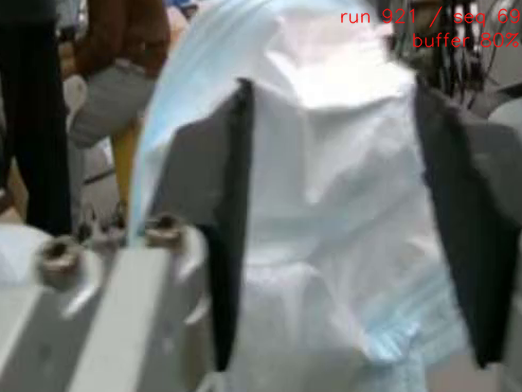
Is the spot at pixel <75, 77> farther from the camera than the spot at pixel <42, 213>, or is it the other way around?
the spot at pixel <75, 77>
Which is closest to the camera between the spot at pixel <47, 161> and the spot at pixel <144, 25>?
the spot at pixel <47, 161>
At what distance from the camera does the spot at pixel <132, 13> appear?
208 centimeters
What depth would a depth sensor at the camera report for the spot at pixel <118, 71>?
209 centimeters
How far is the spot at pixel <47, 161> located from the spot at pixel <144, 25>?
72 centimeters
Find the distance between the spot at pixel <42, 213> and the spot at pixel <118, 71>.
68 centimeters
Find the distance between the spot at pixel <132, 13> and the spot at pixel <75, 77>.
30 centimeters
